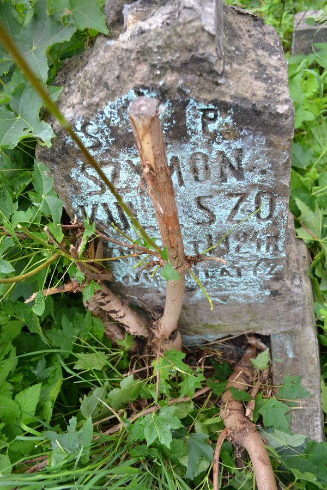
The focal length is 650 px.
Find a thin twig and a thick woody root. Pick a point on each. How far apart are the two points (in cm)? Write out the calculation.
Thin twig: at (156, 409), depth ≈ 122.2 cm
Thick woody root: at (162, 208), depth ≈ 97.5 cm
Offset across the image ≈ 36.3 cm
Depth offset = 122.2 − 97.5 = 24.7 cm
Straight-line distance = √(offset across the image² + depth offset²) = √(36.3² + 24.7²) = 43.9 cm
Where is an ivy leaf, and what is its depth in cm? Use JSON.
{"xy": [195, 453], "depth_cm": 120.0}
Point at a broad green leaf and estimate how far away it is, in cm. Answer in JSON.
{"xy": [73, 439], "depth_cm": 111.9}
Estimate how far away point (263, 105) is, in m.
0.979
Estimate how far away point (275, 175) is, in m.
1.064
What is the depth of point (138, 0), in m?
1.008
